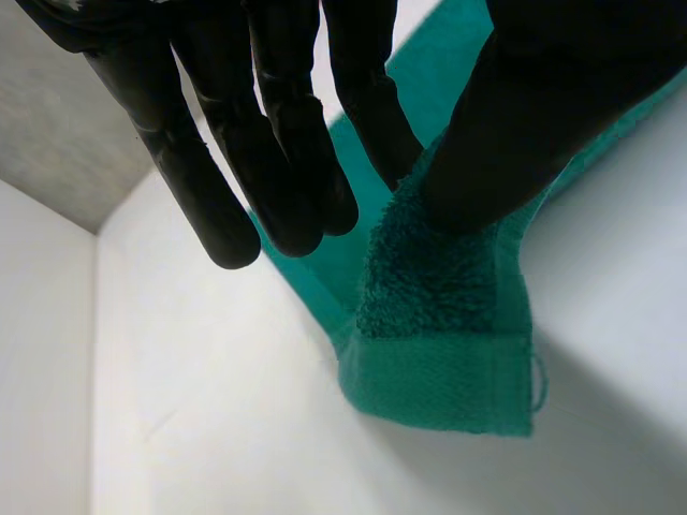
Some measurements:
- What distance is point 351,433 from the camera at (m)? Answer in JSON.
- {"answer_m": 0.252}
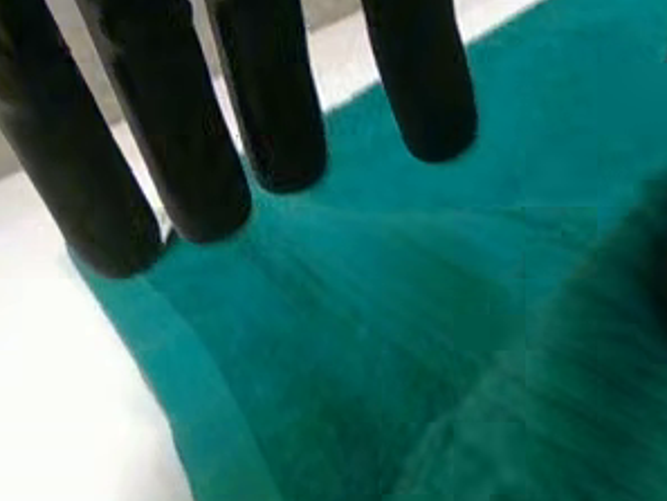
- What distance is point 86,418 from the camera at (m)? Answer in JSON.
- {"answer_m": 0.299}
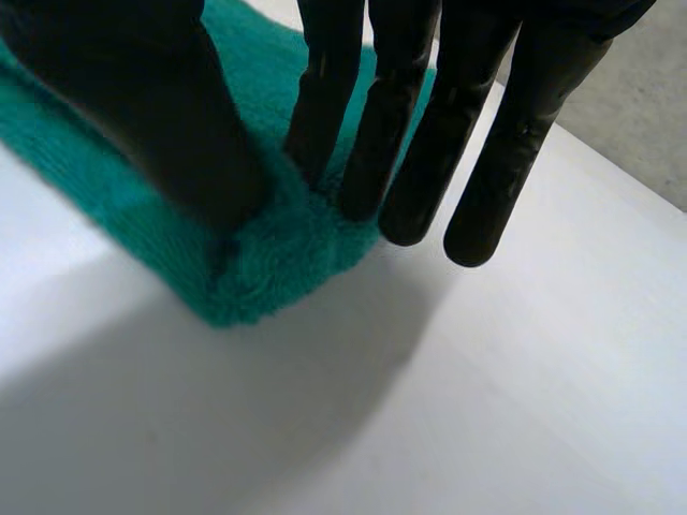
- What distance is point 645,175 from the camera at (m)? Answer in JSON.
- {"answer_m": 0.558}
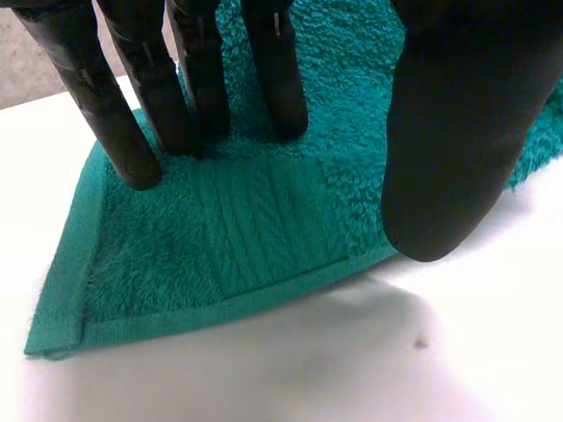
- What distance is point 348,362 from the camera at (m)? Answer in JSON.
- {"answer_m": 0.203}
